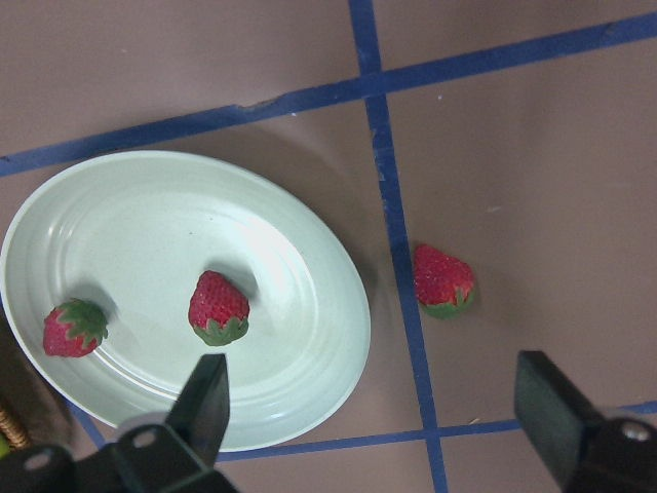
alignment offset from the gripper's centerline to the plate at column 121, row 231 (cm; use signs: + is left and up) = [+12.6, +2.6]
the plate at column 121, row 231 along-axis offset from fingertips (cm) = 9.5
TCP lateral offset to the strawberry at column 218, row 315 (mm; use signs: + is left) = +73
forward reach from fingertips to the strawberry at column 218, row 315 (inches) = 3.1
